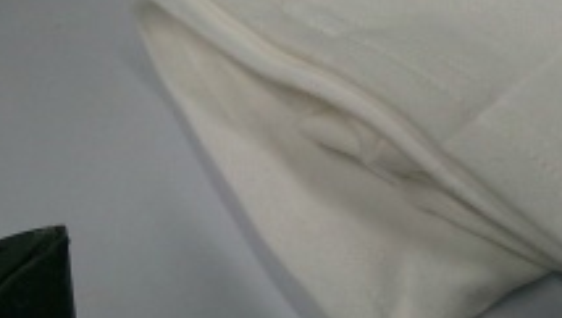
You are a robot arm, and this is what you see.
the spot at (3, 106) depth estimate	17.4 cm
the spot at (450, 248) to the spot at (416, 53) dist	4.1 cm
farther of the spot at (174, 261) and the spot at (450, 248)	the spot at (174, 261)
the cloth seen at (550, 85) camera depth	11.3 cm
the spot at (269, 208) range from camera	13.2 cm
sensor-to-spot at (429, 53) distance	12.0 cm
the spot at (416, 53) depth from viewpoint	12.0 cm
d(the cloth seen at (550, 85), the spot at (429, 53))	2.5 cm
